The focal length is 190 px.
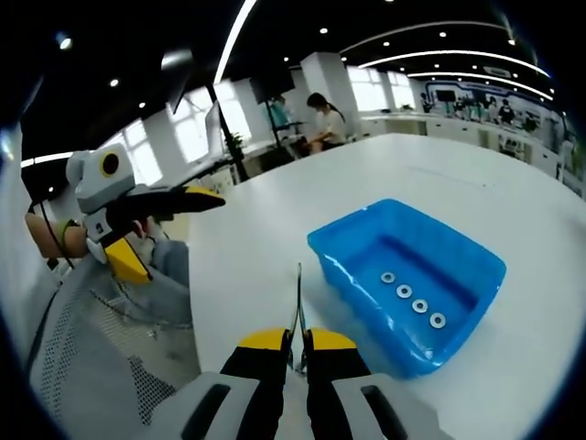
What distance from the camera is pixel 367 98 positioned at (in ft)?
12.97

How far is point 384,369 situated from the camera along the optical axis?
11.4 cm

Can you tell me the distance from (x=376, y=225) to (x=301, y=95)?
184.15 inches

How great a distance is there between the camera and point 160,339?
6.52 inches

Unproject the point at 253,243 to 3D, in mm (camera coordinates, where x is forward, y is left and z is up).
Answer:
(318, 71, -14)

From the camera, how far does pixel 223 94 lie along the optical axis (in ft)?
10.13

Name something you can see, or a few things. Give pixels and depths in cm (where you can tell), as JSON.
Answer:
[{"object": "container", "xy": [407, 275], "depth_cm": 17.8}, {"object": "mesh chair", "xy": [100, 339]}]

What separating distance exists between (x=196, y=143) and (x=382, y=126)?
3.48 meters

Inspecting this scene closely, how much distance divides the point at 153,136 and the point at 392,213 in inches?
174.56

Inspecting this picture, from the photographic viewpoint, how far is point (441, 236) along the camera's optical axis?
0.15 meters

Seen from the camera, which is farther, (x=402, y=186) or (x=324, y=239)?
(x=402, y=186)

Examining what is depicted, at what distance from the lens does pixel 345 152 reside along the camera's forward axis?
70.8cm

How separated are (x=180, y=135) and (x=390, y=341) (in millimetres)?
4346

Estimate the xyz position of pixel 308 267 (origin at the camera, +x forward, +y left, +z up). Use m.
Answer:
(0.238, -0.016, -0.040)

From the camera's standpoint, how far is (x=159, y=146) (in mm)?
2930

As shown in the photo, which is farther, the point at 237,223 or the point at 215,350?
the point at 237,223

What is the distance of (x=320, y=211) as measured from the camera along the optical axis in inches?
13.78

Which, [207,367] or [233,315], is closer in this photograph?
[207,367]
